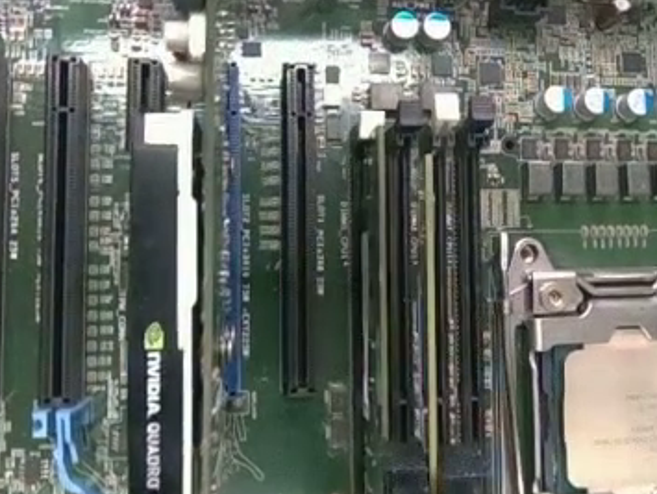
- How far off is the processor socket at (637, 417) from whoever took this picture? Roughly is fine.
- 0.21m from the camera.
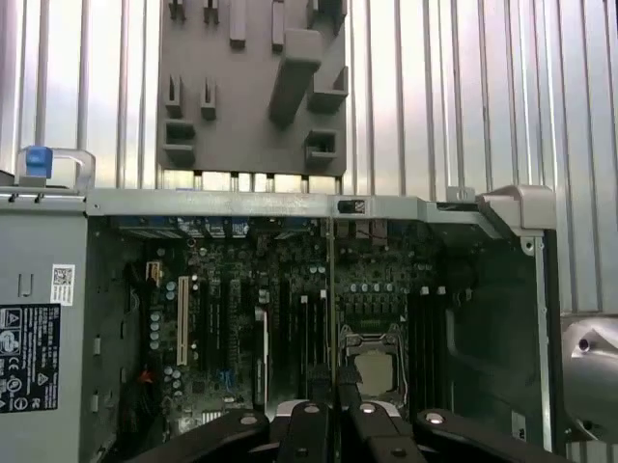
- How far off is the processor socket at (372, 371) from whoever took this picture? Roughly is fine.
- 0.40m from the camera.
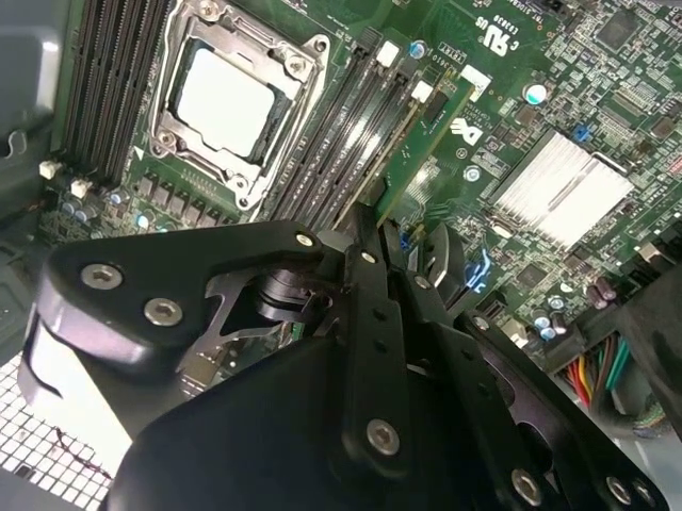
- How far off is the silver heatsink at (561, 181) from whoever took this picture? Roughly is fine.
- 0.19m from the camera.
